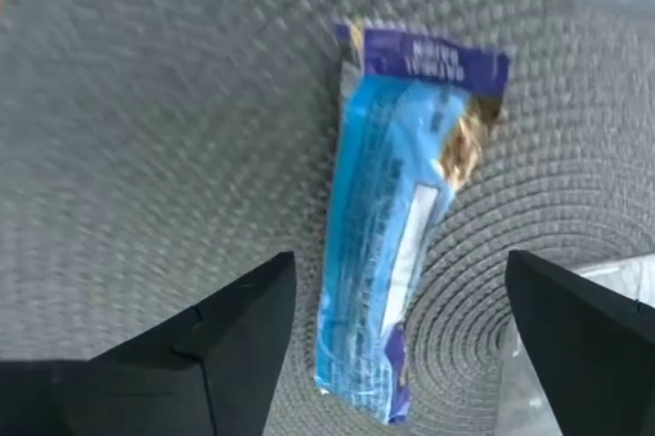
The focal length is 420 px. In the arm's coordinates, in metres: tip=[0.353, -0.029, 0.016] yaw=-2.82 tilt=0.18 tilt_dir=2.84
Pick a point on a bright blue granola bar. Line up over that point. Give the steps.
Bright blue granola bar: pixel (402, 166)
Where the gripper would land: (403, 252)
Gap right in the image ~ -0.001 m
Gap up in the image ~ 0.026 m
Image right, in the arm's axes = (cos(yaw), sin(yaw)) = (cos(-2.82), sin(-2.82)) = (-0.949, -0.316)
Image up, in the arm's axes = (-sin(yaw), cos(yaw)) = (0.316, -0.949)
Move = gap right * image right + gap up * image up = -0.001 * (-0.949, -0.316) + 0.026 * (0.316, -0.949) = (0.009, -0.024) m
New position = tip + move = (0.353, -0.029) + (0.009, -0.024) = (0.362, -0.053) m
Distance to move = sqrt(0.009**2 + (-0.024)**2) = 0.026 m
Lined up already (within 0.02 m)? 0.026 >= 0.02, so no
